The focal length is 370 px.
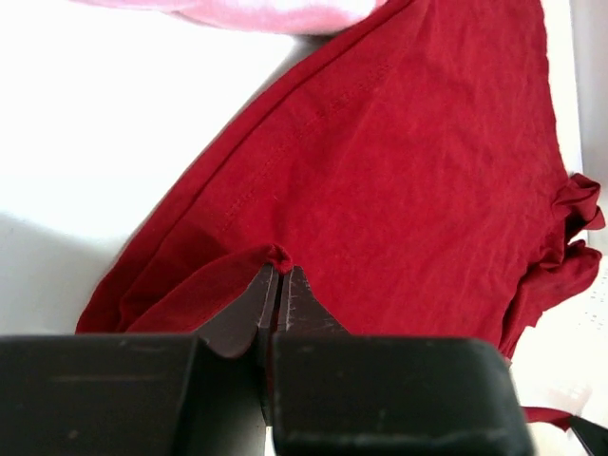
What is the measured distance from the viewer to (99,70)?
0.13 meters

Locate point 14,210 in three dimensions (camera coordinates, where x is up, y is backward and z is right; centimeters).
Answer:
(0.7, -12.9, -9.9)

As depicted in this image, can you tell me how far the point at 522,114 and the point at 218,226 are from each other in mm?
320

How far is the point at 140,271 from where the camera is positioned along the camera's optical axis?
164 millimetres

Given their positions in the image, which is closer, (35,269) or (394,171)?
(35,269)

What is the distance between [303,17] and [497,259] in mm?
362

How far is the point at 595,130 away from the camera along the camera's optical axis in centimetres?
45.7

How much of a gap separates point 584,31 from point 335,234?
1.161ft

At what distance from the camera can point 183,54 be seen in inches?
5.85

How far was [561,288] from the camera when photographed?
19.87 inches

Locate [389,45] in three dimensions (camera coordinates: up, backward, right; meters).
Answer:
(0.097, -0.192, 0.048)

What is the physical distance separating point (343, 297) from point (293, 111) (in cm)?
13.7

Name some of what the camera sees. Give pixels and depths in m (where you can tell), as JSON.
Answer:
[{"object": "dark red shirt", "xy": [399, 171], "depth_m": 0.257}, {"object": "pink shirt", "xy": [275, 11]}]

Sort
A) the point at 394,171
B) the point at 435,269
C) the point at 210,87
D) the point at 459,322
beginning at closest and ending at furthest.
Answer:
the point at 210,87 < the point at 394,171 < the point at 435,269 < the point at 459,322

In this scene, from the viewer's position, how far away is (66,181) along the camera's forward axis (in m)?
0.14

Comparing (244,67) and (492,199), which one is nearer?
(244,67)

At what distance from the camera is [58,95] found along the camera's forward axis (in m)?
0.13

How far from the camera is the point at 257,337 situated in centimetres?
7.7
